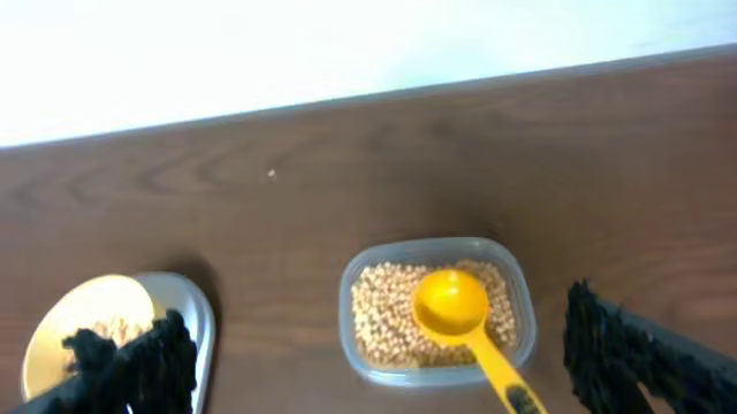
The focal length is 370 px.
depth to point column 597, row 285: 38 cm.
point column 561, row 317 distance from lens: 37 cm.
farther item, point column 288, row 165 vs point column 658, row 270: Point column 288, row 165.
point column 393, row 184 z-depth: 47 cm.
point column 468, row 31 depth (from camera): 47 cm.
